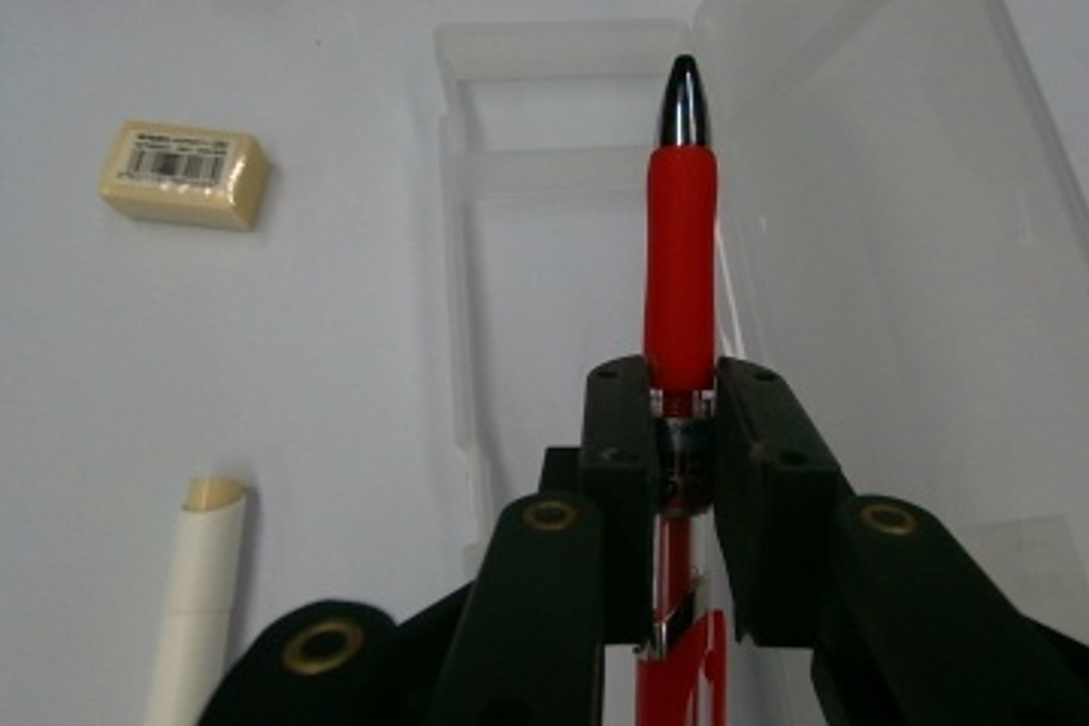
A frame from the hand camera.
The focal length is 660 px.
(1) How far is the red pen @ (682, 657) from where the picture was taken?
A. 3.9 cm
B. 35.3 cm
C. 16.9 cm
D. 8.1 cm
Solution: D. 8.1 cm
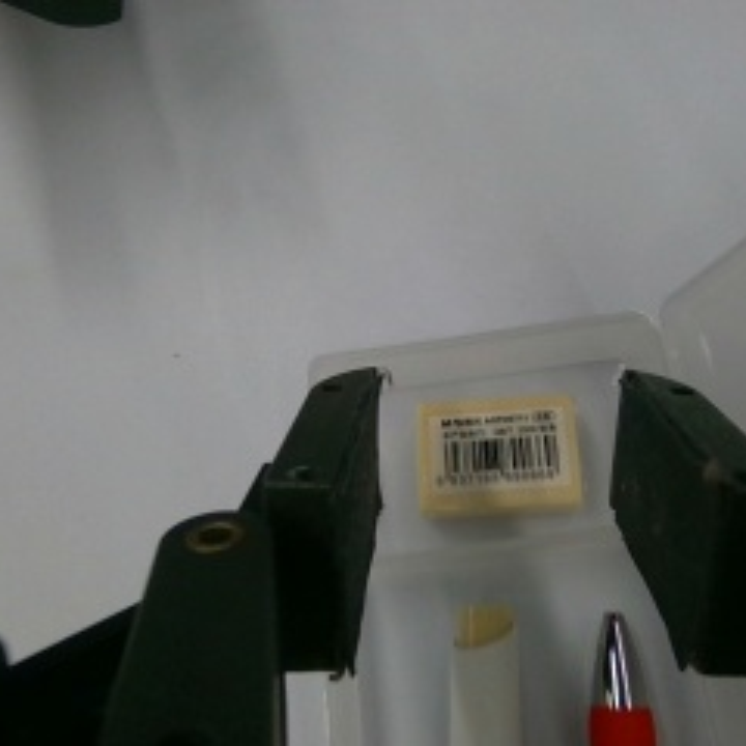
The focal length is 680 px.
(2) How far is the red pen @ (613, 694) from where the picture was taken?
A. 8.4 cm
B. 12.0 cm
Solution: B. 12.0 cm
